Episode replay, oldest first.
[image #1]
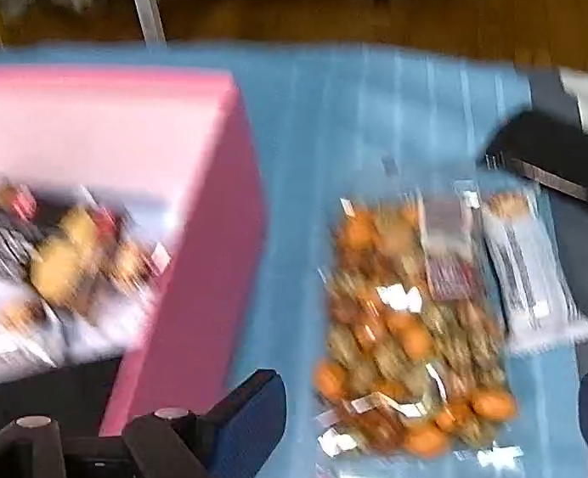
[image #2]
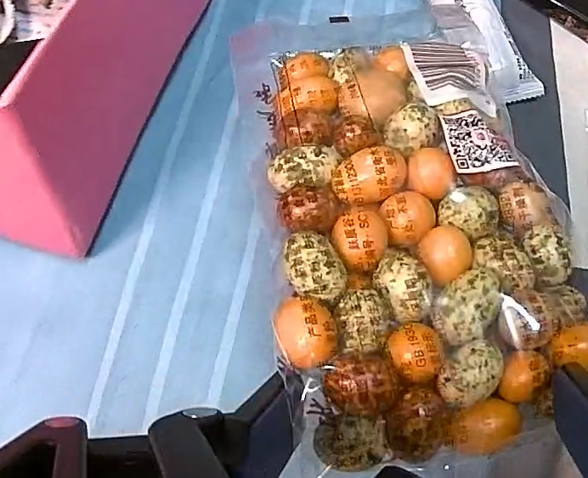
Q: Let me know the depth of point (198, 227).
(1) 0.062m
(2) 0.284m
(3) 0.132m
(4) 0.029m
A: 2
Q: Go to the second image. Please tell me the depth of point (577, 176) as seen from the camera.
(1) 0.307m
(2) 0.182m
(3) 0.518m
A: 1
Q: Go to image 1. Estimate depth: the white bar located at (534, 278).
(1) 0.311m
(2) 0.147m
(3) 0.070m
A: 1
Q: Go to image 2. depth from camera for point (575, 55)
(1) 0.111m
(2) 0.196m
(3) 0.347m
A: 3
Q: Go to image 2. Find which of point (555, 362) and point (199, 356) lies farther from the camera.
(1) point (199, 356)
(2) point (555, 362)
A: 1
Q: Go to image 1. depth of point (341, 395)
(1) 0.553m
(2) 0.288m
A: 2
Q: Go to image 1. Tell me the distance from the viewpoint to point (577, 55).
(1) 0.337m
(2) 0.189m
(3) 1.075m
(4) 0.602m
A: 3
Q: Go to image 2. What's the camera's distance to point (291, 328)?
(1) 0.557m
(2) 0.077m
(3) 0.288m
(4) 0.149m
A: 4
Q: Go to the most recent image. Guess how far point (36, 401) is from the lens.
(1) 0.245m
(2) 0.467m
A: 1
